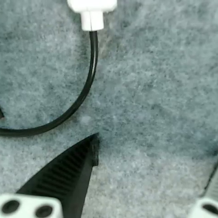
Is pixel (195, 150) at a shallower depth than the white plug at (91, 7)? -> No
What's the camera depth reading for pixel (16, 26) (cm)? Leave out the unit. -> 10.2
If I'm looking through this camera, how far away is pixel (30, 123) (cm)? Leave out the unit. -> 11.5
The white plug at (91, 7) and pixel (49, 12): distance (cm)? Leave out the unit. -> 3.3
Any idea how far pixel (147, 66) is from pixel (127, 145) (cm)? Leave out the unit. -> 4.3
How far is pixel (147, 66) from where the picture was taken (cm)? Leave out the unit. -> 10.0
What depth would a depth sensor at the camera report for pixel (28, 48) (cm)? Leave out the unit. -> 10.4
